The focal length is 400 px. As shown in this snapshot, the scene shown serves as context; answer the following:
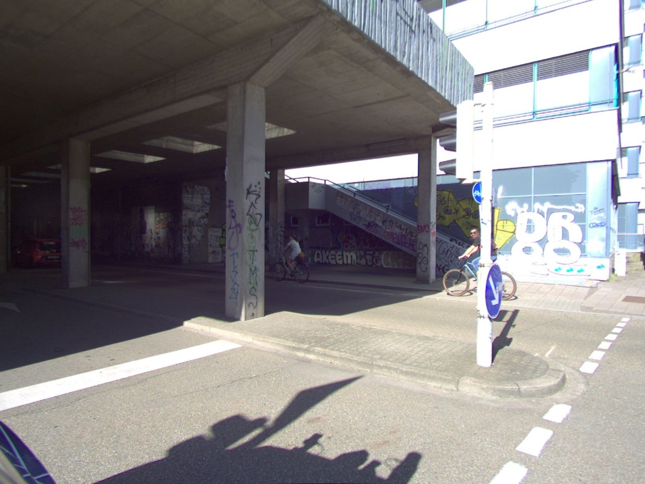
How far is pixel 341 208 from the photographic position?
17638 mm

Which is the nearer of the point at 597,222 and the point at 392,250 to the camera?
the point at 597,222

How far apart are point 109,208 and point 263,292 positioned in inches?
962

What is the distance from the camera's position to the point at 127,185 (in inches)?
997

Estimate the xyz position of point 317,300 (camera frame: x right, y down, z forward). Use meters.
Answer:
(-0.13, 1.44, 10.12)

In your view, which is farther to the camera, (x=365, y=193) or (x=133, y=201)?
(x=133, y=201)

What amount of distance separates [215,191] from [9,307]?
49.6ft

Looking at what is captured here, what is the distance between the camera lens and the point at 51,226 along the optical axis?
33185 mm

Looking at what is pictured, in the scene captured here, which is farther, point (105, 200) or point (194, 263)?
point (105, 200)

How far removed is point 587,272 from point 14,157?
65.4 feet

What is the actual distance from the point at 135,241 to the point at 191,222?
5328 millimetres

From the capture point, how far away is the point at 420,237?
50.6 ft

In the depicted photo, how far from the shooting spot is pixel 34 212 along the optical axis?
3500cm

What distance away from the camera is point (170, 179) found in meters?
22.5

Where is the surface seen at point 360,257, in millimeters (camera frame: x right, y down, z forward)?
(1835, 724, 19209)

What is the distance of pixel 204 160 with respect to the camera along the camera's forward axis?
17330mm

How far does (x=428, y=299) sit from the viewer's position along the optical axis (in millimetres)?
10738

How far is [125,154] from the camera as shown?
16.0 meters

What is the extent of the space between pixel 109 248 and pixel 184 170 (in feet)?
35.9

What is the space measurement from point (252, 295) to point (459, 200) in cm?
1184

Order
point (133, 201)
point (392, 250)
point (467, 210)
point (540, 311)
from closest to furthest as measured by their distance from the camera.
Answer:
point (540, 311) → point (467, 210) → point (392, 250) → point (133, 201)

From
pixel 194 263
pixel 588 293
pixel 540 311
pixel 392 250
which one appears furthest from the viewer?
pixel 194 263

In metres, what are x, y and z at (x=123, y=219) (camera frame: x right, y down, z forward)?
(-12.80, -1.40, 26.12)
